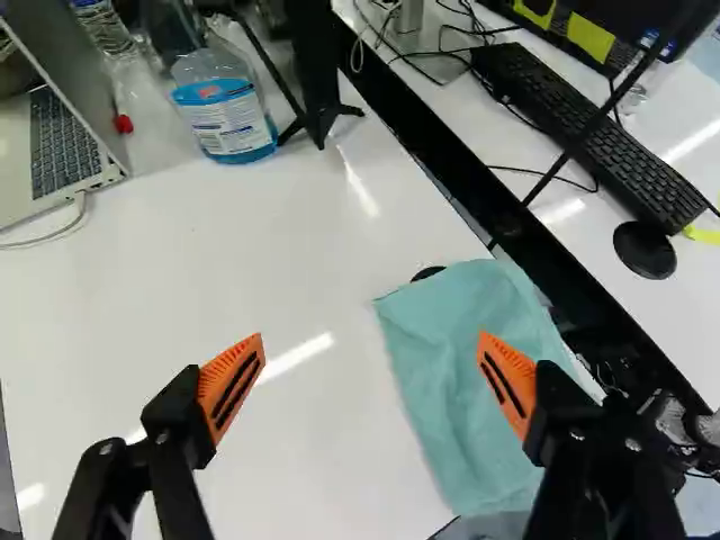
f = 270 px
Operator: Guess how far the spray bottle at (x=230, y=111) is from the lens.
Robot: 13.2 in.
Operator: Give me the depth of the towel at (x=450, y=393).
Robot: 10.8 in.
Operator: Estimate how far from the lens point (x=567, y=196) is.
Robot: 15.5 in.
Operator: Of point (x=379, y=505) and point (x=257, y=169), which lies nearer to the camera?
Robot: Point (x=379, y=505).
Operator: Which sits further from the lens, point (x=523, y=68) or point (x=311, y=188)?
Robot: Point (x=523, y=68).
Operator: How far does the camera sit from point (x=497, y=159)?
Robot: 16.4 in.
